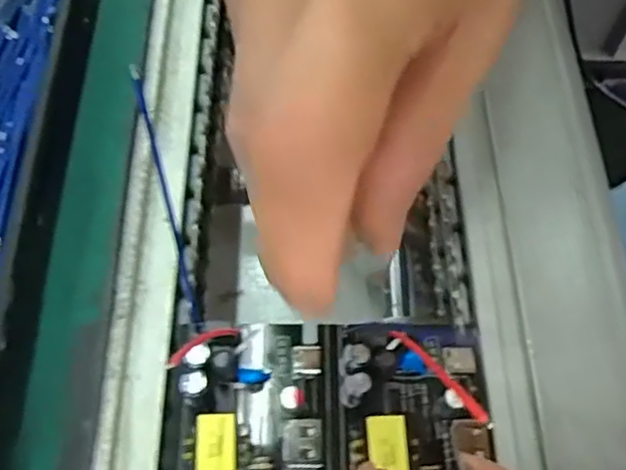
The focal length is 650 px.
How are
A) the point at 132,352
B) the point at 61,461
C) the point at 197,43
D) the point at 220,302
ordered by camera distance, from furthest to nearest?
the point at 220,302 > the point at 197,43 > the point at 132,352 > the point at 61,461

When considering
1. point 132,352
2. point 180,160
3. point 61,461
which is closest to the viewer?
point 61,461

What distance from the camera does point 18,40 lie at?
0.743 feet

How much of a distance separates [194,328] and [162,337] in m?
0.01

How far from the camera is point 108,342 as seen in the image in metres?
0.19

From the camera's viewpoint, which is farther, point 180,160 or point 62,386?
point 180,160

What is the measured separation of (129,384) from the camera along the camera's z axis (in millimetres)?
189

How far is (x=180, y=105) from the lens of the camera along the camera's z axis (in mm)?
236

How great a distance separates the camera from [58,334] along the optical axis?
185mm

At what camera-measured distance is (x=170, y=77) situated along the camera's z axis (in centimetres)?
24.1

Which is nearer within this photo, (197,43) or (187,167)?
(187,167)

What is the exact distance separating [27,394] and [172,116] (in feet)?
0.35

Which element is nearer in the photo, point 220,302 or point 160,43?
point 160,43

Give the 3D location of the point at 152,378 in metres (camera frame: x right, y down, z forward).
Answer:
(-0.047, 0.042, 0.190)

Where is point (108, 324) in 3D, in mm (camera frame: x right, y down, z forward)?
(-60, 26, 190)

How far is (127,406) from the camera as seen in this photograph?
0.610 ft

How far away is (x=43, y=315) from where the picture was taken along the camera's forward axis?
7.35 inches

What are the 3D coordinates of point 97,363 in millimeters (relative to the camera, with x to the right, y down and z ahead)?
(-62, 37, 184)

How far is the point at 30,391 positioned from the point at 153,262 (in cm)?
5.3

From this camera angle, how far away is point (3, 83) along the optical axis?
0.710 feet

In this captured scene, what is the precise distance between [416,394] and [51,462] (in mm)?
104
